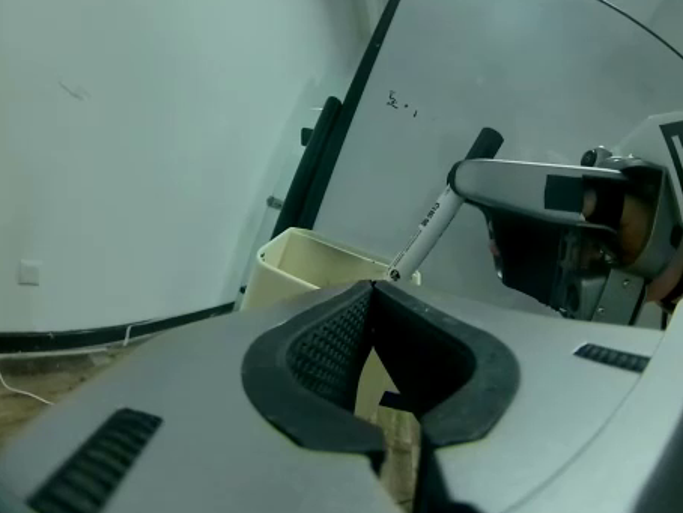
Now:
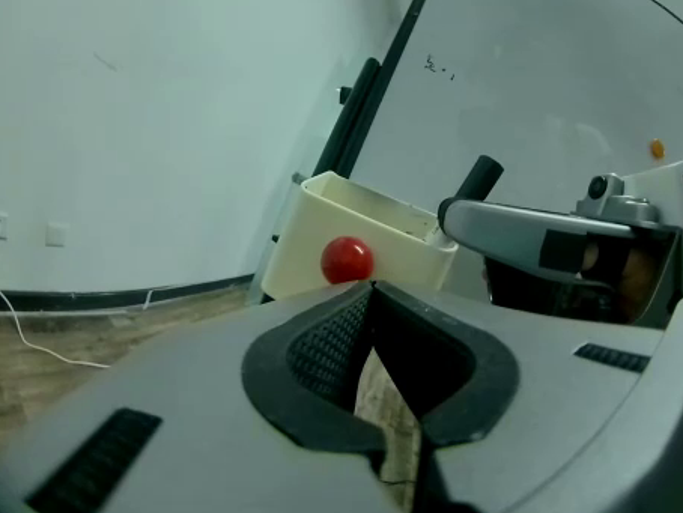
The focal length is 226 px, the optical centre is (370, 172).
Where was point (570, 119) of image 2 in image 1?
[537, 145]
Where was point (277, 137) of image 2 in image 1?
[249, 162]
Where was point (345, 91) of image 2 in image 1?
[306, 132]
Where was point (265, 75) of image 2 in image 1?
[234, 100]
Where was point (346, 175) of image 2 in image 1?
[310, 223]
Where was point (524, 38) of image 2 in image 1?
[487, 64]
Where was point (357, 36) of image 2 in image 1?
[325, 58]
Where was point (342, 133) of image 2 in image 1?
[304, 177]
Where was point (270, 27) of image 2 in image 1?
[238, 51]
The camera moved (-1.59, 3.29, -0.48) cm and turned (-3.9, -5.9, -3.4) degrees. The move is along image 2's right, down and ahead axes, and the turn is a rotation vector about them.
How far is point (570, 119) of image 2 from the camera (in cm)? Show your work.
Same point in image 1: (537, 145)
Lens distortion: too large to triangulate
Depth by eye ~ 24.7 cm
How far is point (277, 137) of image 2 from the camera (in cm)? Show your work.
Same point in image 1: (249, 162)
Lens distortion: too large to triangulate
Depth by eye ~ 164.6 cm
